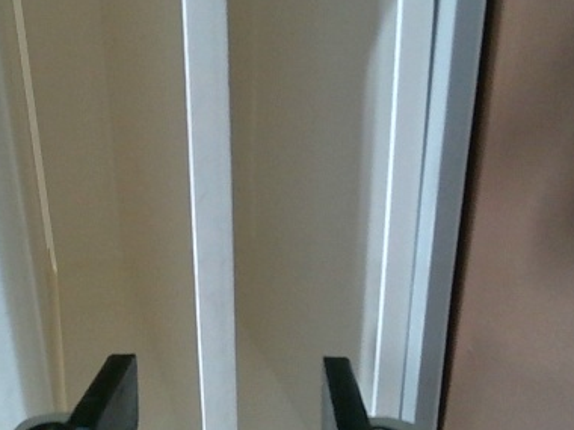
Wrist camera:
Operator: What distance is the spot at (x=437, y=130) from the camera at?
Robot: Close to 0.191 metres.
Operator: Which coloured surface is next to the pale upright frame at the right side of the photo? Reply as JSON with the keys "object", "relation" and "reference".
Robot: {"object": "brown surface", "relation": "next to", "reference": "pale upright frame"}
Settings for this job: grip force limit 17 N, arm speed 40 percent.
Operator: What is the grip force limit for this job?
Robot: The limit is 17 N.
Operator: The spot at (x=535, y=73) is how far from the camera?
Robot: Depth: 0.170 metres.
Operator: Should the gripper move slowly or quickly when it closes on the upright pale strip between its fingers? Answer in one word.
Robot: Slowly
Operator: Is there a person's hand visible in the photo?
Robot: No, there is no person's hand in view.
Operator: Estimate depth: the spot at (x=206, y=195).
Robot: Estimated at 0.171 metres.
Operator: Which would the camera see as farther away: the spot at (x=124, y=409) or the spot at (x=221, y=319)?
Robot: The spot at (x=221, y=319), I'd say.
